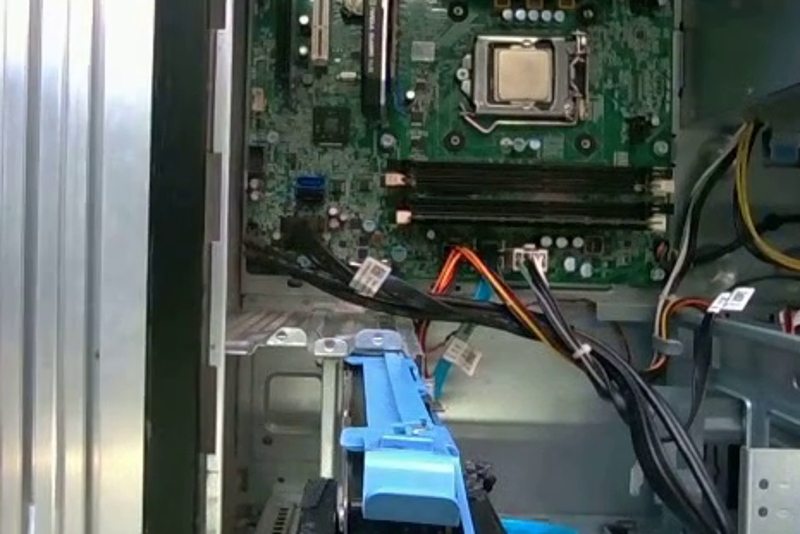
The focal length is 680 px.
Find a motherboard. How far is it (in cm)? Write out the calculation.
Pixel: (461, 23)
Edge pixels: (250, 50), (673, 64)
Size in the image = √((673 − 250)² + (64 − 50)²) = 423 px
Physical size ≈ 24.4 cm
Distance from the camera = focal length × physical size ÷ size in the image = 680 × 24.4 ÷ 423 = 39.2 cm
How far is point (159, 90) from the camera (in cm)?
23.7
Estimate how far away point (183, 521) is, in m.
0.236
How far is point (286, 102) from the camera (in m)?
0.392
